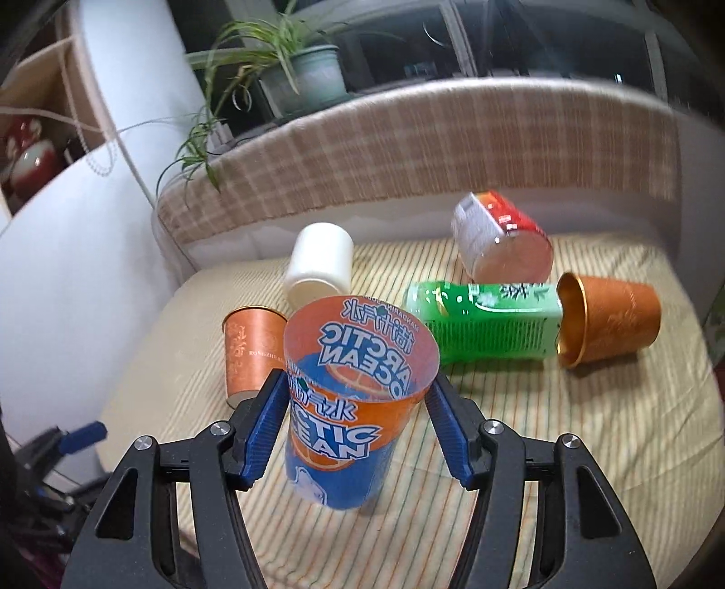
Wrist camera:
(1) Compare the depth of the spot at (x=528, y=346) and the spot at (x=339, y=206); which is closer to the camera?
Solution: the spot at (x=528, y=346)
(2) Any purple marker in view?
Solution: no
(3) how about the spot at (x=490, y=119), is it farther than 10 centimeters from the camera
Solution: yes
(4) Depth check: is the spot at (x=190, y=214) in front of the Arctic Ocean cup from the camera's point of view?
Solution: no
